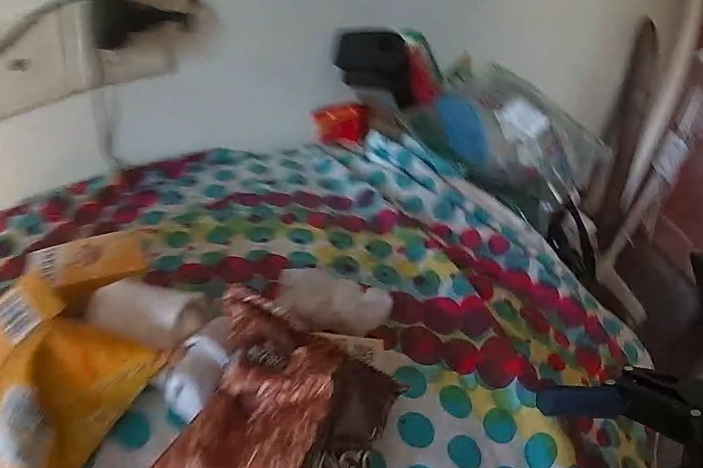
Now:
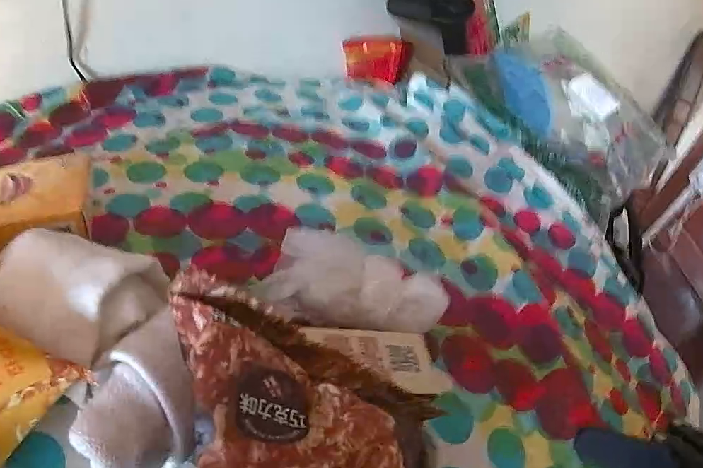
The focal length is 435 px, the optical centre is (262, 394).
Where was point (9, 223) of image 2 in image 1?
[89, 279]
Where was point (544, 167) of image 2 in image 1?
[485, 190]
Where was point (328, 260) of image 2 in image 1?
[310, 285]
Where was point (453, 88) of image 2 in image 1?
[405, 137]
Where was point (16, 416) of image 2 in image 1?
[131, 384]
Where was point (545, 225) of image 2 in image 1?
[485, 238]
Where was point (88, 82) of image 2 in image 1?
[121, 170]
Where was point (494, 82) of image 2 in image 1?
[437, 126]
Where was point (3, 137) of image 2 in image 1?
[60, 216]
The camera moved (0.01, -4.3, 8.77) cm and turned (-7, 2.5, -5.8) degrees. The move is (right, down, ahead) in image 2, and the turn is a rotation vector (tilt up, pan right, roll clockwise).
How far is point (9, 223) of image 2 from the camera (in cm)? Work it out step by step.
Same point in image 1: (89, 279)
Lens distortion: too large to triangulate
Estimated depth ~ 15.8 cm
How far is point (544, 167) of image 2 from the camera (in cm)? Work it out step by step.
Same point in image 1: (485, 190)
Lens distortion: too large to triangulate
Estimated depth ~ 28.6 cm
